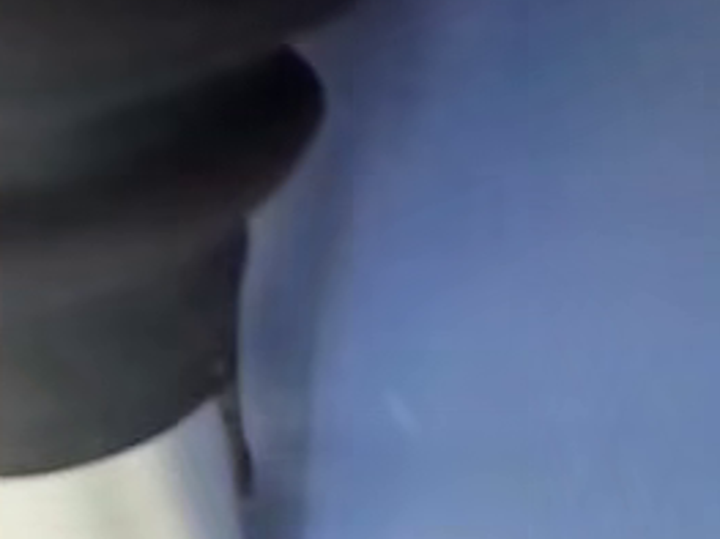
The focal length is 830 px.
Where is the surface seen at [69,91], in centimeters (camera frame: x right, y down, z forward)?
(-2.1, -1.3, 6.8)

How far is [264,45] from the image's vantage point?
0.258 feet

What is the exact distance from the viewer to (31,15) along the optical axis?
6.4cm

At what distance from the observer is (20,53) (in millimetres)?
65

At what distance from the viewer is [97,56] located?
67 mm

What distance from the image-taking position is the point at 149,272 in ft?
0.289

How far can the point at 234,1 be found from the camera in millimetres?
73

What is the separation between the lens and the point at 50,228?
0.076m

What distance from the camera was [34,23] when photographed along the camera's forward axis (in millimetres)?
64

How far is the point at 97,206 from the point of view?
7.6 centimetres
